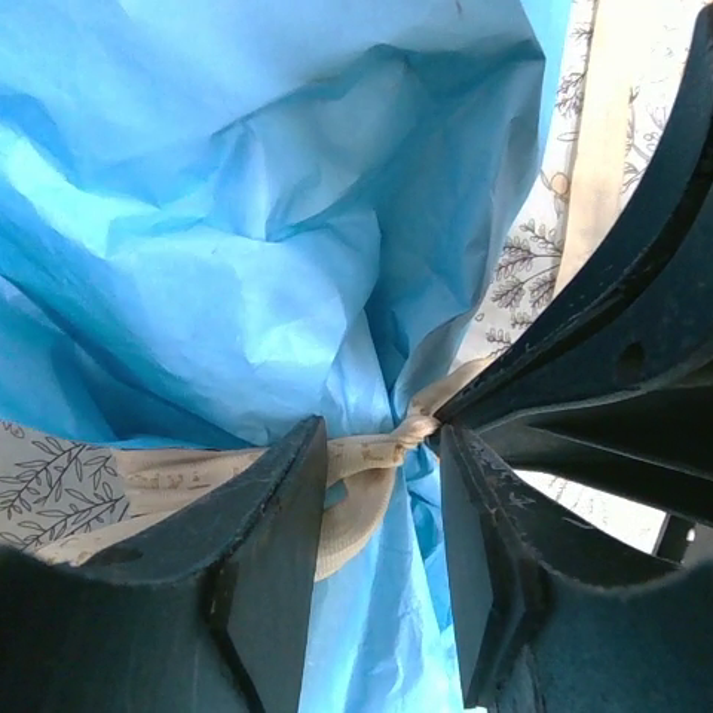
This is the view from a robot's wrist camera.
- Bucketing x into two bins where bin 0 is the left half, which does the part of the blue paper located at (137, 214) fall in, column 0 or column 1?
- column 0
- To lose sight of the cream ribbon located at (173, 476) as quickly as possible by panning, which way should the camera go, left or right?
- right
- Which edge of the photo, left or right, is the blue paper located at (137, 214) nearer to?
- left
